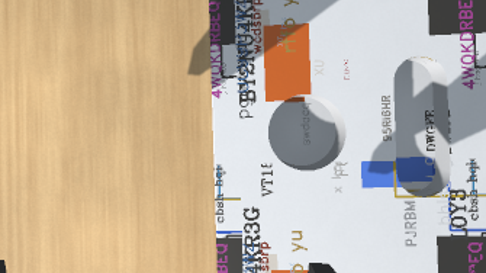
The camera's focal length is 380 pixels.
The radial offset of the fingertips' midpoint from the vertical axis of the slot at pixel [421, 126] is 8.7 cm.
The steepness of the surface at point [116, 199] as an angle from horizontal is 0 degrees.
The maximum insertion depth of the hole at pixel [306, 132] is 1.3 cm.
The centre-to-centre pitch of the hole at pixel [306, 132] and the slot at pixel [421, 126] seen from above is 3.6 cm.
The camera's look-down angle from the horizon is 87 degrees.
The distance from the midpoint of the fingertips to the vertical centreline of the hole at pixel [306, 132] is 5.5 cm.
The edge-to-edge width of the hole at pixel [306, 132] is 2.5 cm.
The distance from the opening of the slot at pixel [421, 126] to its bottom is 0.9 cm.
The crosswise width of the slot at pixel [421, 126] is 1.6 cm.
